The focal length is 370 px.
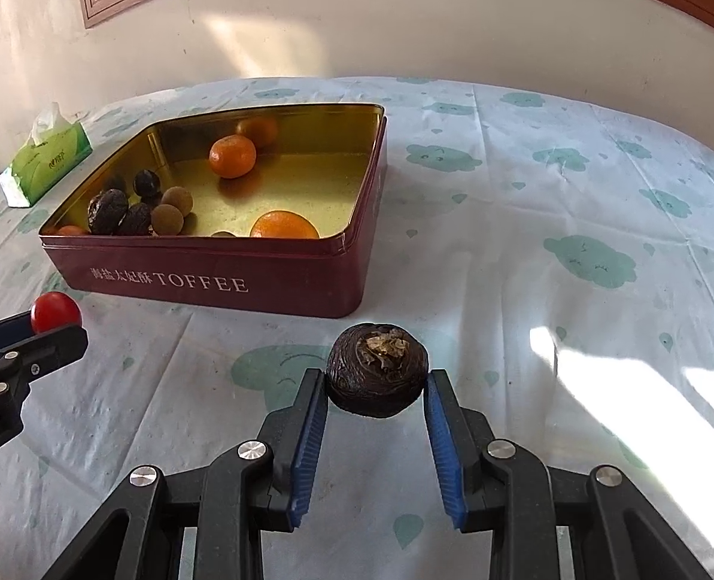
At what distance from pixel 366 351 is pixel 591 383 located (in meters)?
0.120

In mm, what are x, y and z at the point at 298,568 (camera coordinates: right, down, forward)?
(-23, 105, 109)

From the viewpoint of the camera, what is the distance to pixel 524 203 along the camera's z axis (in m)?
0.248

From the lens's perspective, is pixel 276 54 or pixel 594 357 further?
pixel 276 54

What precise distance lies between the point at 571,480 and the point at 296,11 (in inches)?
28.66

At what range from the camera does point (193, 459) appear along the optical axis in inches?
5.53

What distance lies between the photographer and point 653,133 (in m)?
0.370

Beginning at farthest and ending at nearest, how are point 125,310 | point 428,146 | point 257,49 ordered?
point 257,49 → point 428,146 → point 125,310

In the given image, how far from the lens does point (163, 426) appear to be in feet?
0.496

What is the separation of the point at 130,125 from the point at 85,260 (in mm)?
411

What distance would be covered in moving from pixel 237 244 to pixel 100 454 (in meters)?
0.129

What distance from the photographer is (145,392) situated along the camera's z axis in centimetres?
16.4

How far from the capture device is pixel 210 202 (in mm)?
275

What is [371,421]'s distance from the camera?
151mm

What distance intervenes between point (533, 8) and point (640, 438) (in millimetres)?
614

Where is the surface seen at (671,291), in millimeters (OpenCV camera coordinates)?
(215, 2, 184)

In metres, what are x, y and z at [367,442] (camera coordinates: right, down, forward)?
(0.004, 0.063, 0.144)

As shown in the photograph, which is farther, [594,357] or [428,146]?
[428,146]

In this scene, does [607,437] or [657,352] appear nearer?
[607,437]

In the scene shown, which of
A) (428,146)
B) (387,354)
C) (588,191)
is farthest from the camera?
(428,146)

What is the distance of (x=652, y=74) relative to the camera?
39.9 centimetres

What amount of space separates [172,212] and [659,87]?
29.50 inches

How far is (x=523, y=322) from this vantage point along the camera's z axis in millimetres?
178
